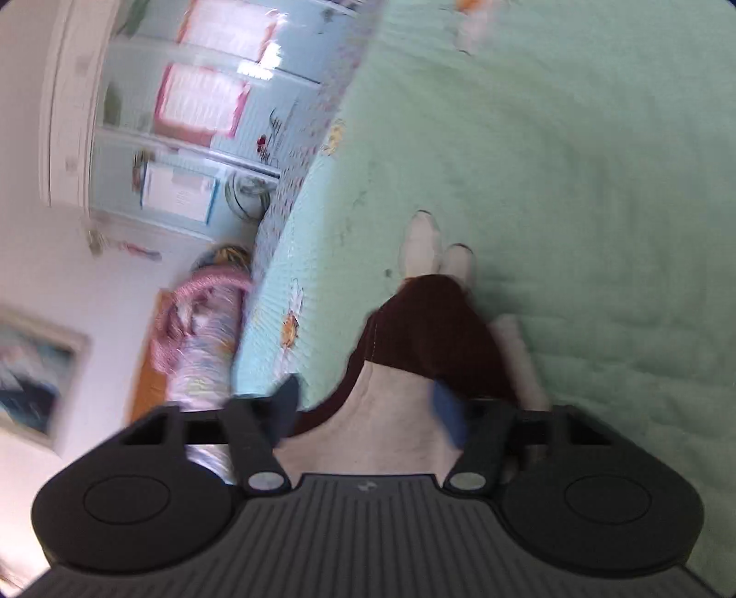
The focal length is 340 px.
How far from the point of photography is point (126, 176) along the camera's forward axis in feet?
6.320

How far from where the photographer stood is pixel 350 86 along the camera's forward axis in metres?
0.623

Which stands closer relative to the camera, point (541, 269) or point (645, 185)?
point (645, 185)

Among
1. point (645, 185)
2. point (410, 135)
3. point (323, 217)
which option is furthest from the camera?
point (323, 217)

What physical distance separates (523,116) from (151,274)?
8.122ft

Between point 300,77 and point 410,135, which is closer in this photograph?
point 410,135

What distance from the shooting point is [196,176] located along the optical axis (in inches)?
82.29

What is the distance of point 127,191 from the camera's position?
2.009 metres

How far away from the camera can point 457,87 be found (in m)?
0.233

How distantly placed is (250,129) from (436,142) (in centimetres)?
214.2

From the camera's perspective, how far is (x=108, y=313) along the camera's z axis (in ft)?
5.532

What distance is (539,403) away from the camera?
112mm

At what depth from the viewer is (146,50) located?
4.461 feet

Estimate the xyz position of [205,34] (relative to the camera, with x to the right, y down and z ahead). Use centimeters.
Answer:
(-100.2, -161.2, 142.2)

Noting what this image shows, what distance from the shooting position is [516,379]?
0.109 metres

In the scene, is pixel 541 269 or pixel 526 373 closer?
pixel 526 373

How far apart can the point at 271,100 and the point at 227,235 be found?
1.102 m

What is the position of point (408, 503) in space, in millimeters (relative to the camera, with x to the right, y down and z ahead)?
(7, 36, 53)

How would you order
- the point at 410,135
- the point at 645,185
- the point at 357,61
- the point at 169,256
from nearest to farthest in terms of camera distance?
the point at 645,185 → the point at 410,135 → the point at 357,61 → the point at 169,256

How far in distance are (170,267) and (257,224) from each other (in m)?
0.736

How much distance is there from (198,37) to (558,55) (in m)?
2.265

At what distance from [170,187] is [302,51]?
1.327 m

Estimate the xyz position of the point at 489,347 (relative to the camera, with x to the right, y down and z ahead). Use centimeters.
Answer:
(4.1, 1.6, 11.3)
